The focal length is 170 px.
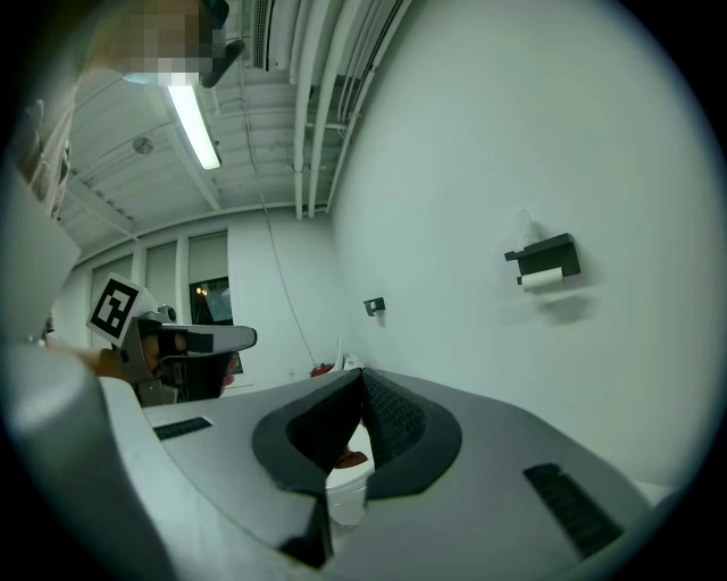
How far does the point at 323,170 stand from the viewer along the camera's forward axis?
5.929 ft

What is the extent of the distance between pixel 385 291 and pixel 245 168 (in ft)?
6.696

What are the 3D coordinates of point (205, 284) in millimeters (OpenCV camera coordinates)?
(-2126, -64, 1835)

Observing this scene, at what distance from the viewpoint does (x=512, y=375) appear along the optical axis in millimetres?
437

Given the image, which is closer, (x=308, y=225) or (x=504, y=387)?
(x=504, y=387)

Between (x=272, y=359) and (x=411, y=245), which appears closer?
(x=411, y=245)

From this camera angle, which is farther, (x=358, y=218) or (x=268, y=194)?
(x=268, y=194)

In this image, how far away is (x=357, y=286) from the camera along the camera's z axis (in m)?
1.756

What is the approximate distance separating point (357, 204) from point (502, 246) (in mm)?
1254

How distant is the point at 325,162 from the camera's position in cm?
171.1

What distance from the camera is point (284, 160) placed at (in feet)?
5.187

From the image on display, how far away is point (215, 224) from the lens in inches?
73.26

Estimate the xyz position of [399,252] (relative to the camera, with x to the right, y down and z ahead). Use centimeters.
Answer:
(21.1, -21.4, 98.4)

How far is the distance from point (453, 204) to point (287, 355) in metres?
2.178

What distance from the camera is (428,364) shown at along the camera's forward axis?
872mm

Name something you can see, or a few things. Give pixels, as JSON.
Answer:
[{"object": "toilet paper roll", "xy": [543, 276]}]

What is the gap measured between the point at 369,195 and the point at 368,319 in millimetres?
1072

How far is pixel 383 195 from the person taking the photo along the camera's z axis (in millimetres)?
1029
